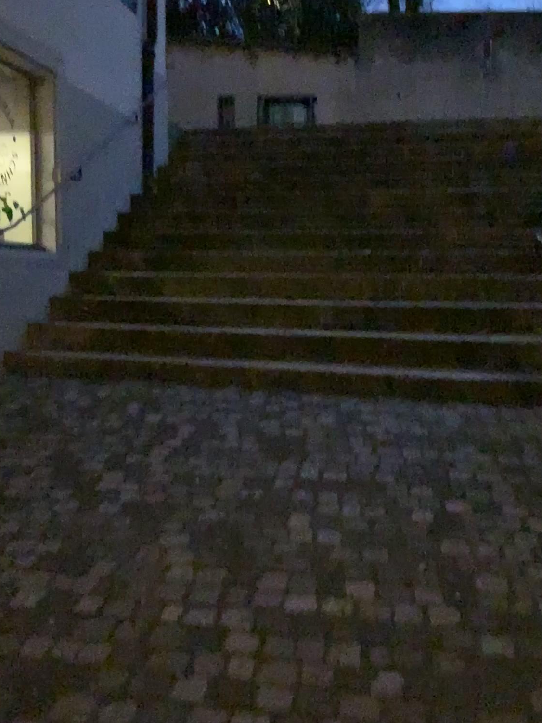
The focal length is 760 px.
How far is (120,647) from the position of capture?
6.83ft

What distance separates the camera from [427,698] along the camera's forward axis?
1850 mm

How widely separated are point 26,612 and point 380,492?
1407mm

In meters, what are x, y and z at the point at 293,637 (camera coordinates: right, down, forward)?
(0.06, 0.77, 2.11)

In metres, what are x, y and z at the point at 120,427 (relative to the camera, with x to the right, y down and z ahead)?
(-0.77, 0.34, 3.90)

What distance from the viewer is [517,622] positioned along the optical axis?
2.16m

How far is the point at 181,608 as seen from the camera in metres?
2.26

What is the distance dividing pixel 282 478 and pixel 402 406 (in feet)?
4.00

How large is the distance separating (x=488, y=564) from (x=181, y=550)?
1.02 metres

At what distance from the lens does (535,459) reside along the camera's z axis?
335cm

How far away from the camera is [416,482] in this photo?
3123 mm

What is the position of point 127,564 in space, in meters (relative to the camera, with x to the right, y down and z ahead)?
(-0.47, 0.67, 2.51)

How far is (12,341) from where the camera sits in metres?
4.96

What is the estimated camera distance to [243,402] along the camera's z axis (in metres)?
4.26

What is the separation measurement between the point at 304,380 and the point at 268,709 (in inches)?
111

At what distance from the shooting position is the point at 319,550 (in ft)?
8.45
